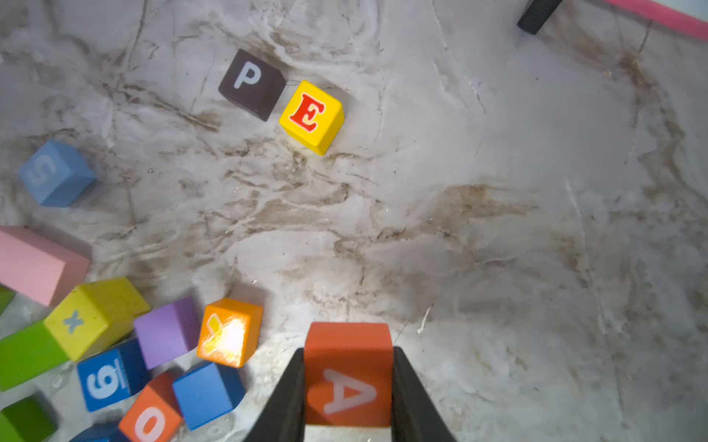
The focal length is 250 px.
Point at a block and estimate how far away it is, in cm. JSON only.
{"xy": [347, 355], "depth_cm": 8.0}
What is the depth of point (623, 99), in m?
0.15
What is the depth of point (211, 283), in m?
0.16
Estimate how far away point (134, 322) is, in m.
0.15
